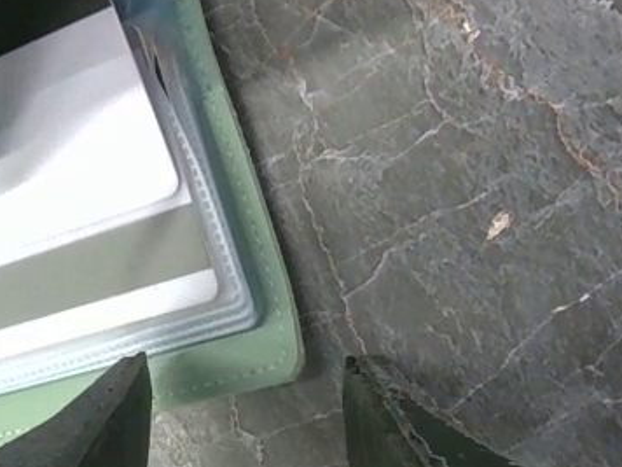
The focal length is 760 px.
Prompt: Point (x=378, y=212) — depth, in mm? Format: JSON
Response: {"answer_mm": 149}

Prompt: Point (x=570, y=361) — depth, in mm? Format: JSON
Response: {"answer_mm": 145}

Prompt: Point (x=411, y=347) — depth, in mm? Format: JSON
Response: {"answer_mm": 151}

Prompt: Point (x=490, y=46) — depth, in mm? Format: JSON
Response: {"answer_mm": 141}

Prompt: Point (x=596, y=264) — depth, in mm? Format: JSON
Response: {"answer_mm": 142}

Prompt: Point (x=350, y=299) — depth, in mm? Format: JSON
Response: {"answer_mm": 152}

